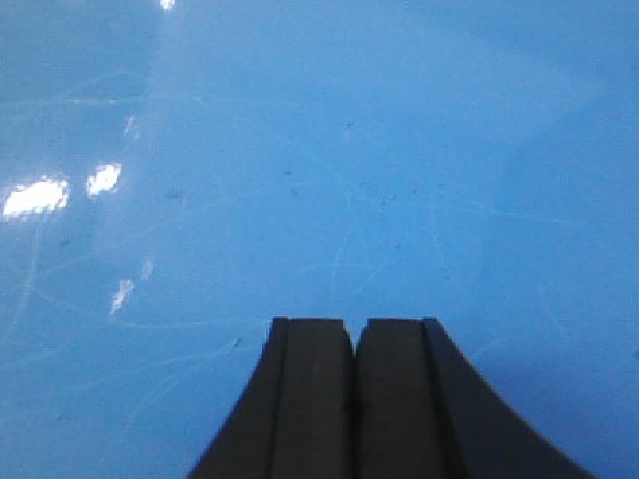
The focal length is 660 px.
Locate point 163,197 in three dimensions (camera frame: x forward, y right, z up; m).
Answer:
(0.194, -0.045, 0.012)

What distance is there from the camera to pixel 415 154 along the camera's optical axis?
0.642ft

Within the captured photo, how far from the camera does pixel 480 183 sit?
0.193 m

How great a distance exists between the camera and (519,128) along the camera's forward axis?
0.196 meters

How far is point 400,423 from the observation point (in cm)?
8.7

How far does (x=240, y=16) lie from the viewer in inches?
8.03

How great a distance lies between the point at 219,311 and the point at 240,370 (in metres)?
0.017

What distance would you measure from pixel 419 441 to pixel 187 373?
11.0 cm

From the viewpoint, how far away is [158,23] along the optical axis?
0.666ft

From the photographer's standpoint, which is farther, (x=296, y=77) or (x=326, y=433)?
(x=296, y=77)

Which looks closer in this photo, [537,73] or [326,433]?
[326,433]

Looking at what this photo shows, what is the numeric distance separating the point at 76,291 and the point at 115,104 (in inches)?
2.18

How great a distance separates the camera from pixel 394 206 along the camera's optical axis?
0.192 meters

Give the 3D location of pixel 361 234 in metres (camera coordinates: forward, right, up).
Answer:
(0.191, 0.012, 0.001)

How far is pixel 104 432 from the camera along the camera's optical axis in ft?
0.594

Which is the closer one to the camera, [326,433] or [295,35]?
[326,433]

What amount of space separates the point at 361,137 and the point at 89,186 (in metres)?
0.080

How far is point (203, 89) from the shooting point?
200 mm

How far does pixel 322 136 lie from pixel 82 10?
8.3 centimetres

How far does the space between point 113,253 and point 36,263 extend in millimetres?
21

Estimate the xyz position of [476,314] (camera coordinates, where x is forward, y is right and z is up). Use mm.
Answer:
(185, 44, -21)
